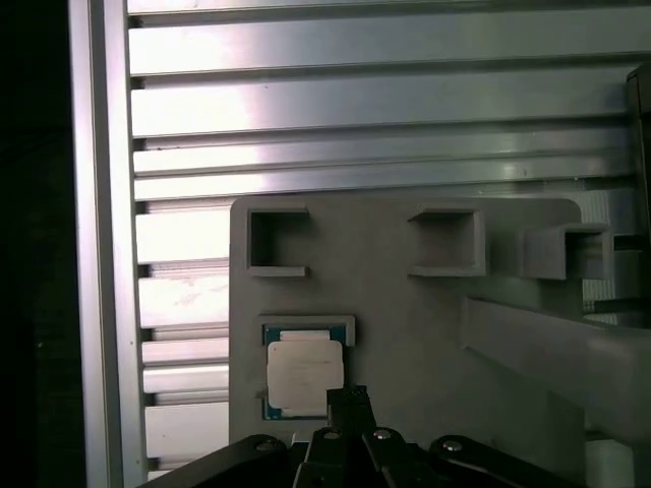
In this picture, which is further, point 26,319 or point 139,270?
point 26,319

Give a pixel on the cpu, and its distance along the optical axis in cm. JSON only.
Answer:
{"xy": [303, 374], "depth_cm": 22.9}

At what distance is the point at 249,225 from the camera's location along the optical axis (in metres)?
0.21

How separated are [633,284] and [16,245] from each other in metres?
1.31

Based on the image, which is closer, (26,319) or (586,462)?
(586,462)

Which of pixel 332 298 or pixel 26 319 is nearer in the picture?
pixel 332 298

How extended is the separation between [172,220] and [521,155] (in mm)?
226

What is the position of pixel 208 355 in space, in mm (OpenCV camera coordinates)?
(-72, 67, 250)

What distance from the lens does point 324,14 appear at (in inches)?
10.20

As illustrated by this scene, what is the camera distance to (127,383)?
0.25m

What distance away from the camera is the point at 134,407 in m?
0.25

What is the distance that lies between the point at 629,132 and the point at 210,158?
10.65 inches

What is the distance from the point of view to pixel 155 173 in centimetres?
25.4

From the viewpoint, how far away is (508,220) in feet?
0.82

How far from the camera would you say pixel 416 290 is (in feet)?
0.81

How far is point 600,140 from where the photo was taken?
0.848ft

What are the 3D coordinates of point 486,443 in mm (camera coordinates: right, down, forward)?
(100, 120, 245)

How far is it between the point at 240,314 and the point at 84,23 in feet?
0.69
